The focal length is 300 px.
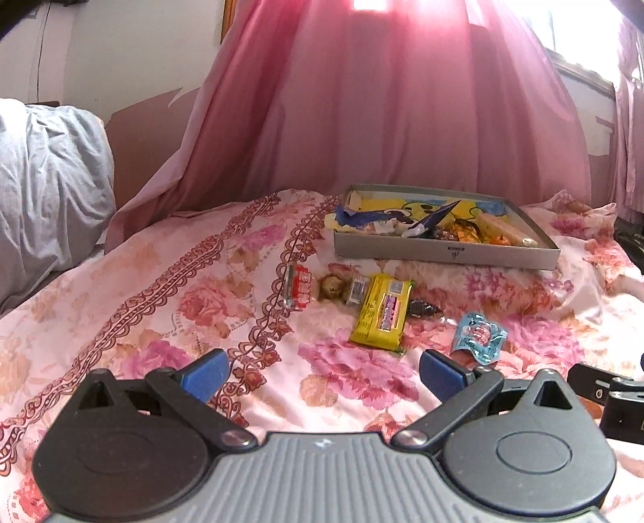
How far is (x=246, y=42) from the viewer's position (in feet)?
1.575

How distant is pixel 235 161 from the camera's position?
71.4cm

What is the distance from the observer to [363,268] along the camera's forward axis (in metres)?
0.413

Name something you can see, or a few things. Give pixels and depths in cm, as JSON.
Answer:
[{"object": "red-and-white packet", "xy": [298, 288], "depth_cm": 39.0}]

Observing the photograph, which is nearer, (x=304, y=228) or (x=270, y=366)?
(x=270, y=366)

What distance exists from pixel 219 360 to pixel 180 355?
0.175m

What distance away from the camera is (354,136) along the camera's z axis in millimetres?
725

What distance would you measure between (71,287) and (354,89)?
76.7cm

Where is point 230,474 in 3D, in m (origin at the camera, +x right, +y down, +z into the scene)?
(-0.019, 0.040, 0.049)

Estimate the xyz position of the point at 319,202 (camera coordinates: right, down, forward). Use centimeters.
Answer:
(-1.0, -15.4, 58.3)

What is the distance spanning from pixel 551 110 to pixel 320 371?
0.723 meters

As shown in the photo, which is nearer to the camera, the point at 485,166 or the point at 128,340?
the point at 128,340

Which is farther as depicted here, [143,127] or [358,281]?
[143,127]

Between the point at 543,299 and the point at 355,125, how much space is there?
613 mm

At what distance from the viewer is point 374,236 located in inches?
15.45

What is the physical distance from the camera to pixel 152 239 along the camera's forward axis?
483 mm

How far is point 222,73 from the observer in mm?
489

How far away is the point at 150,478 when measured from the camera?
4.2 cm
